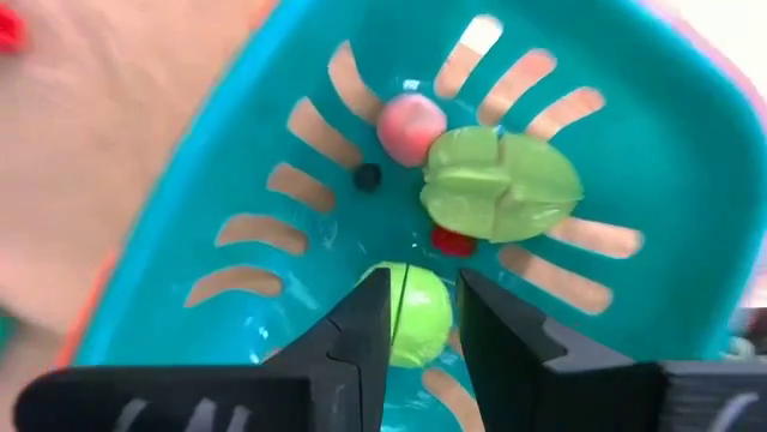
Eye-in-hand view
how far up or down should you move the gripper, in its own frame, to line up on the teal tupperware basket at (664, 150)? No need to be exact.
3 cm up
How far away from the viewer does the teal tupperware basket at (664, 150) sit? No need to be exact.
15 cm
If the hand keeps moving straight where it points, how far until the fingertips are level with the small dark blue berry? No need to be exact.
10 cm
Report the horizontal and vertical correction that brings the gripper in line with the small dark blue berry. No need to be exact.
2 cm left; 1 cm up
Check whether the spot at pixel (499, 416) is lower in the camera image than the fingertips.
yes
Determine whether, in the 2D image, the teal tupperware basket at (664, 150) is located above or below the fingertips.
above
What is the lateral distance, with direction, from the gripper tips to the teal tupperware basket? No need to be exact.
10 cm right
